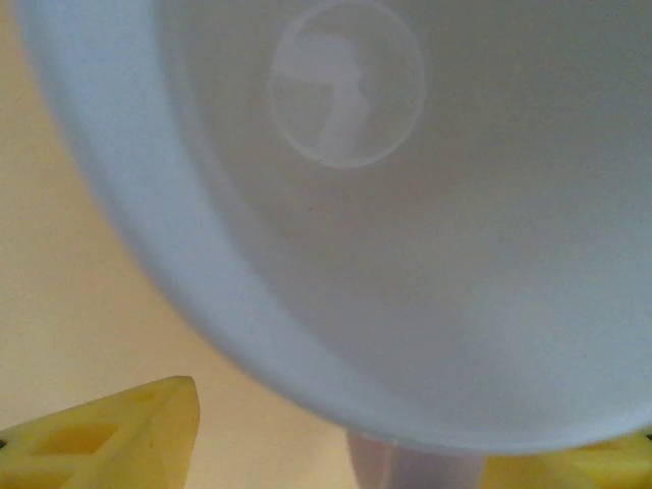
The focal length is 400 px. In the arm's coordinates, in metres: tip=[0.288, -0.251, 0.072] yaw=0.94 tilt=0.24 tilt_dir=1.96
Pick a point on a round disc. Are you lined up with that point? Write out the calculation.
Round disc: pixel (346, 86)
Spot straight below the gripper: (303, 309)
Gap right in the image ≈ 0.014 m
Gap up in the image ≈ 0.074 m
Image right, in the arm's axes = (cos(yaw), sin(yaw)) = (cos(0.94), sin(0.94)) = (0.590, 0.808)
Image up, in the arm's axes = (-sin(yaw), cos(yaw)) = (-0.808, 0.590)
Move = gap right * image right + gap up * image up = 0.014 * (0.590, 0.808) + 0.074 * (-0.808, 0.590) = (-0.052, 0.055) m
Target = tip + move = (0.288, -0.251) + (-0.052, 0.055) = (0.236, -0.196) m
Length of the move = sqrt((-0.052)^2 + 0.055^2) = 0.076 m
Lined up (within 0.02 m)? 0.076 >= 0.02, so no
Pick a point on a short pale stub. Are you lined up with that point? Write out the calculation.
Short pale stub: pixel (413, 470)
Spot straight below the gripper: (303, 309)
Gap right in the image ≈ 0.046 m
Gap up in the image ≈ -0.079 m
Image right, in the arm's axes = (cos(yaw), sin(yaw)) = (cos(0.94), sin(0.94)) = (0.590, 0.808)
Image up, in the arm's axes = (-sin(yaw), cos(yaw)) = (-0.808, 0.590)
Move = gap right * image right + gap up * image up = 0.046 * (0.590, 0.808) + (-0.079) * (-0.808, 0.590) = (0.091, -0.009) m
Target = tip + move = (0.288, -0.251) + (0.091, -0.009) = (0.379, -0.260) m
Length of the move = sqrt(0.091^2 + (-0.009)^2) = 0.091 m
Lined up (within 0.02 m)? 0.091 >= 0.02, so no
